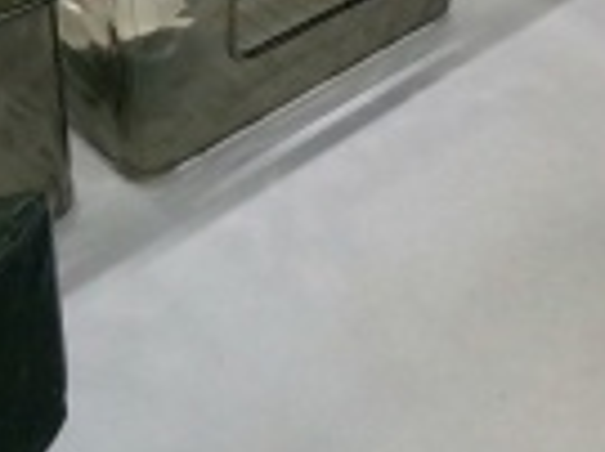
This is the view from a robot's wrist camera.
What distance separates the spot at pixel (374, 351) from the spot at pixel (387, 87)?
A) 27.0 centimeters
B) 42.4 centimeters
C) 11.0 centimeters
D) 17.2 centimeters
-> C) 11.0 centimeters
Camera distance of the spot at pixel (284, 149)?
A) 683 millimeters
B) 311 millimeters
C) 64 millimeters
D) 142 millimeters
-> B) 311 millimeters
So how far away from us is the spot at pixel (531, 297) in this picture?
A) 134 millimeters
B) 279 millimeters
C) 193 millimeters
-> B) 279 millimeters
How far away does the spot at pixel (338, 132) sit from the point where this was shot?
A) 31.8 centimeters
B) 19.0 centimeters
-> A) 31.8 centimeters
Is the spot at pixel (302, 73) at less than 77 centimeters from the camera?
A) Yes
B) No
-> A) Yes
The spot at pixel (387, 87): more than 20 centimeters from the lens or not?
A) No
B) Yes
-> B) Yes
